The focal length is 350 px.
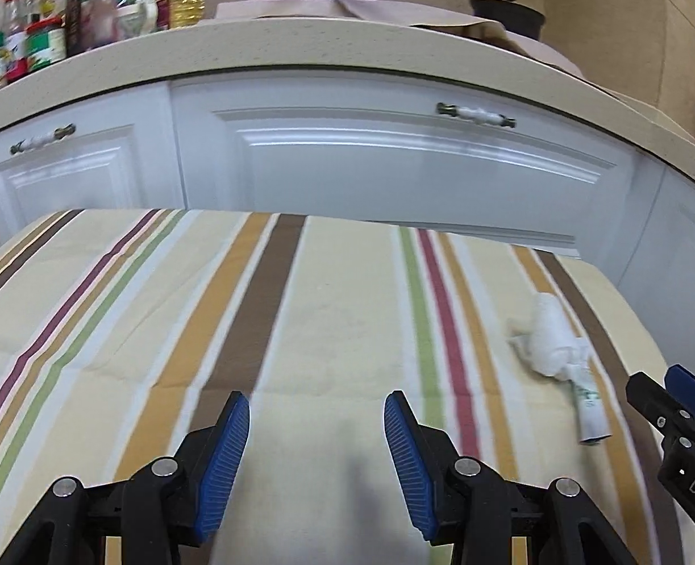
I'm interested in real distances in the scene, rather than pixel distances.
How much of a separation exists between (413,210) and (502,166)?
0.522ft

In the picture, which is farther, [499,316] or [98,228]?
[98,228]

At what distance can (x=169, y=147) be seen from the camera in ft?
1.283

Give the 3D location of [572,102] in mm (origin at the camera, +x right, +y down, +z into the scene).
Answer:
(345, -279, 401)

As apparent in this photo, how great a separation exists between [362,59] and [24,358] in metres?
0.450

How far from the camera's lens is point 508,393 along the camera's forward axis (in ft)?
0.657

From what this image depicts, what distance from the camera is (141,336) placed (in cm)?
21.2

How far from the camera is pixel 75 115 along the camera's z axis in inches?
12.65

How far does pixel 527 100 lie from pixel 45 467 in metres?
0.637

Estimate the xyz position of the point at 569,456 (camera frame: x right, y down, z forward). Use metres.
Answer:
(0.138, 0.100, 0.162)

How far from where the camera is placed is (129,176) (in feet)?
1.297

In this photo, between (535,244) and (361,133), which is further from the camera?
(535,244)

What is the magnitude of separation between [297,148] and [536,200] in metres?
0.396

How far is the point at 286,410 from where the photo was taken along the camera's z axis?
18.0cm

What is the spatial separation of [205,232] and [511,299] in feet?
0.979

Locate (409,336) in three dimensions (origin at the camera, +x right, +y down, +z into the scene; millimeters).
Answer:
(43, 37, 236)

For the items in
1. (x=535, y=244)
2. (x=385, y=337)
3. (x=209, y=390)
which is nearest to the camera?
(x=209, y=390)

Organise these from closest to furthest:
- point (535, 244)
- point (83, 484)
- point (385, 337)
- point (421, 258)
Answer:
point (83, 484)
point (385, 337)
point (421, 258)
point (535, 244)

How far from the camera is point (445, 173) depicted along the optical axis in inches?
18.83

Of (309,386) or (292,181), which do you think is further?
(292,181)

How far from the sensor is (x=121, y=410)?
0.536ft

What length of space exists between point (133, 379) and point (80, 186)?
1.229 feet

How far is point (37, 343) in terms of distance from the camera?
7.52 inches
